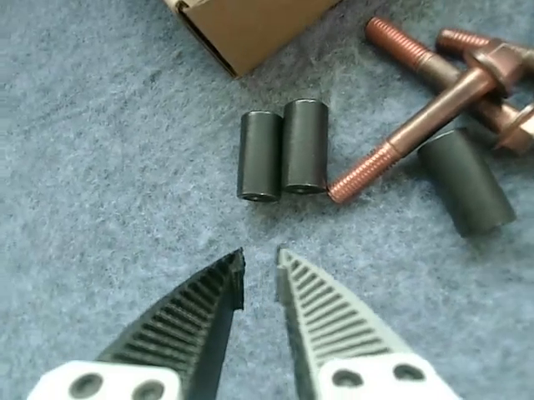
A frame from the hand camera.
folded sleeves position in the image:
not found
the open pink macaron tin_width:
not in the image
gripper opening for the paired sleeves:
3.5 cm
